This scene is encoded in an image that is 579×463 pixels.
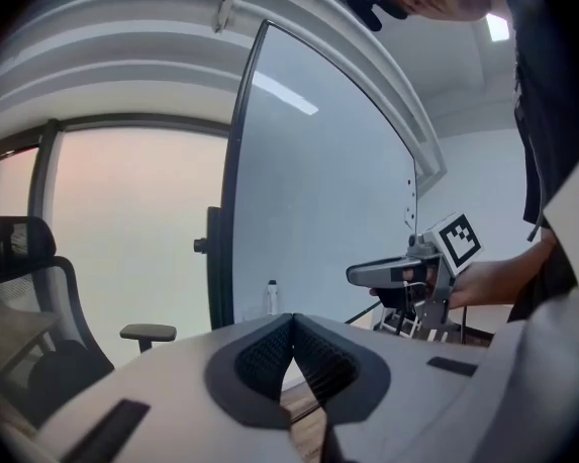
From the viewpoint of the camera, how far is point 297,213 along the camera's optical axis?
30.9cm

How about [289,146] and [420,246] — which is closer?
[420,246]

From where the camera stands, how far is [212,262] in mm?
213

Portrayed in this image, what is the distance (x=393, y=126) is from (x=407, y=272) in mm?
929

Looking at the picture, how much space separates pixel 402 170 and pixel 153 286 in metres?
1.59

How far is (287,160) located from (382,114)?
71.2 centimetres

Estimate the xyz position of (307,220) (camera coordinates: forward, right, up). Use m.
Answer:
(0.324, 0.039, 0.023)

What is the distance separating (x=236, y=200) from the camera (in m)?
0.24

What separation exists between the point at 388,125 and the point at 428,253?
80.5 centimetres

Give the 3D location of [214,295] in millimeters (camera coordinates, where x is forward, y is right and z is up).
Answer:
(213, -118, -100)

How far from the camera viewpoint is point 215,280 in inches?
8.47

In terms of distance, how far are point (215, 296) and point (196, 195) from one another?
2.714ft

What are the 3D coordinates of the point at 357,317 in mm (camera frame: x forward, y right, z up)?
(470, 244, -307)

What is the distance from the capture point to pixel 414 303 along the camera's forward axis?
6.89 inches

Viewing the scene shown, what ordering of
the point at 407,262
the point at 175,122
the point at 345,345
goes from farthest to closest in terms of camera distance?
1. the point at 175,122
2. the point at 407,262
3. the point at 345,345

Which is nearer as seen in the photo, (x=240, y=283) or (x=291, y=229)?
(x=240, y=283)

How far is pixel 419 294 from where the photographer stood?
0.18 m

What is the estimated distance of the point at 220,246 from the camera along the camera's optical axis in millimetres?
221

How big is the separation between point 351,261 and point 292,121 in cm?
39.1

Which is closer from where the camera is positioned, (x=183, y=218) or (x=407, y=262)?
(x=407, y=262)

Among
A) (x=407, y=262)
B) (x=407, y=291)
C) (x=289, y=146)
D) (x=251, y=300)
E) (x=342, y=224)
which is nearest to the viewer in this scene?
(x=407, y=262)

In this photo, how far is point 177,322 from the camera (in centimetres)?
74.5

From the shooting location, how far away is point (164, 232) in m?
0.73
